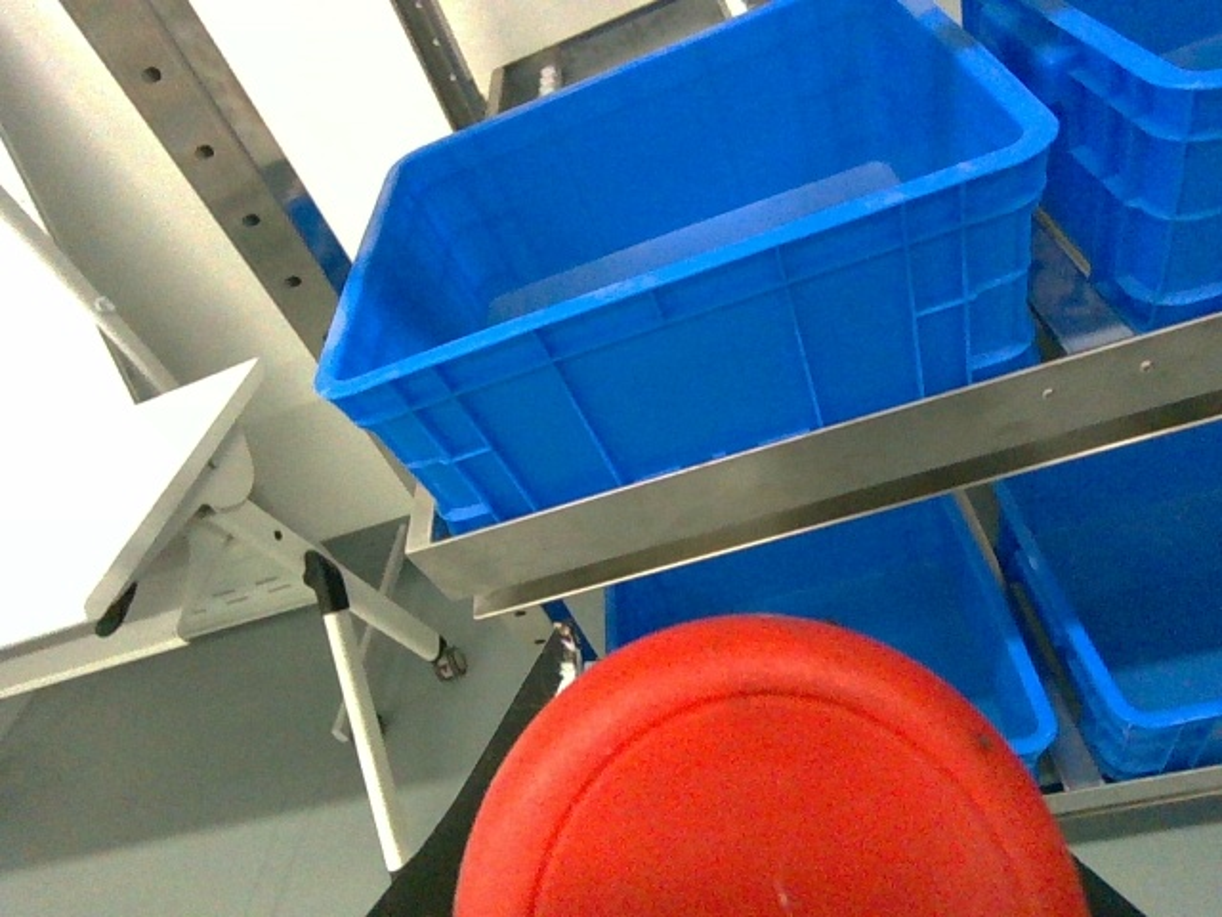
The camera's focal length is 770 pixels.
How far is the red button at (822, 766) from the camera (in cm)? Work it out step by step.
Physical span ≈ 5.4 cm
Edge pixels: (501, 766), (1022, 766)
Span in the image = 1022 − 501 = 521 px
Distance from the camera = focal length × physical span / span in the image = 770 × 5.4 / 521 = 8.0 cm
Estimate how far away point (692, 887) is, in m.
0.071
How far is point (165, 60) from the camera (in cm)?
47.2
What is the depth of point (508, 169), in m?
0.670
